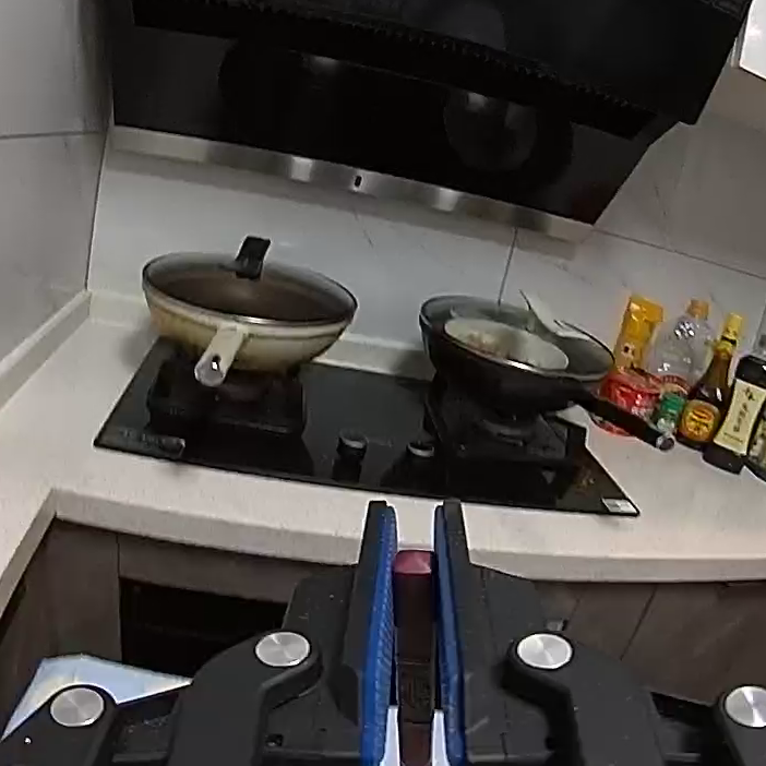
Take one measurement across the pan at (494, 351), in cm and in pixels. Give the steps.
Real size ≈ 13.4 cm
Opposite edges: (529, 417), (564, 335)
Size in the image = √((564 − 529)² + (417 − 335)²) = 89 px
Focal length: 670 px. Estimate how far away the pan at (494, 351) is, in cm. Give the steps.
Depth = focal length × real size / size in the image = 670 × 13.4 / 89 = 100.9 cm
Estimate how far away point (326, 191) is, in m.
1.187
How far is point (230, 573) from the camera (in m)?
0.731
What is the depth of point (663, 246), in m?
1.328
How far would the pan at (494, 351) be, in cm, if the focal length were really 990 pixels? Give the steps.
Depth = focal length × real size / size in the image = 990 × 13.4 / 89 = 149.1 cm
